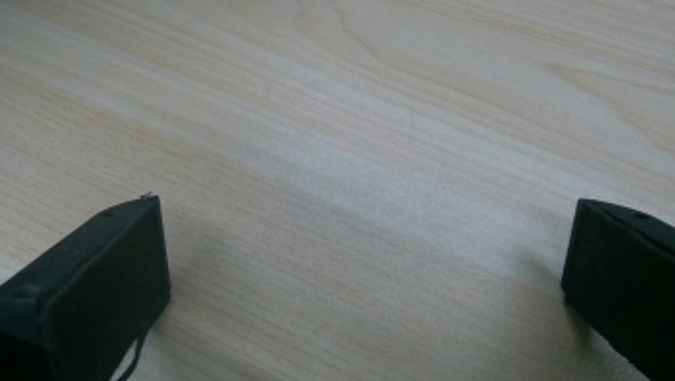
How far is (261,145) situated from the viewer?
0.115 metres

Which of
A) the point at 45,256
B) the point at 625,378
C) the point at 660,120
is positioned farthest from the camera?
the point at 660,120

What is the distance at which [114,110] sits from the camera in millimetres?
120

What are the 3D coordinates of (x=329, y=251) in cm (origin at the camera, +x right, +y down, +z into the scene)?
(-0.2, 1.4, 10.2)

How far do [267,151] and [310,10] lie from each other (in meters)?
0.056

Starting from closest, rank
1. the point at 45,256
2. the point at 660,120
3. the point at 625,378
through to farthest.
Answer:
the point at 45,256 < the point at 625,378 < the point at 660,120

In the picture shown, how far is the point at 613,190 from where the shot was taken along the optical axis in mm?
111

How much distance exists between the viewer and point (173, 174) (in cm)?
11.1

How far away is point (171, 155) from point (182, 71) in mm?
30

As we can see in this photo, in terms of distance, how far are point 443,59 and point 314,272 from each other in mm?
77

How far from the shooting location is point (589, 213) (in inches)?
3.12

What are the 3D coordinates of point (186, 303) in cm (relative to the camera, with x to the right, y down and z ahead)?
(-3.4, 2.6, 9.6)

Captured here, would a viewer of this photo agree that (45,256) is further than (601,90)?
No

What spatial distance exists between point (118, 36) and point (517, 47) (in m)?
0.127

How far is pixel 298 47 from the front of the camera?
132 mm

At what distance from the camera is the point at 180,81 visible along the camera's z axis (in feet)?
0.411

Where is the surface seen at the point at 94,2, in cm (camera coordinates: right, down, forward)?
(-8.2, -6.4, 14.0)

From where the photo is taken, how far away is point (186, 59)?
129 millimetres

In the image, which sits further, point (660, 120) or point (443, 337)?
point (660, 120)

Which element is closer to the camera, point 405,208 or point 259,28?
point 405,208

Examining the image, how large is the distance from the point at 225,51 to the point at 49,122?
0.178 ft

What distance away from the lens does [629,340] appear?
0.238 ft

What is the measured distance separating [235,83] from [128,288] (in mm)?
74
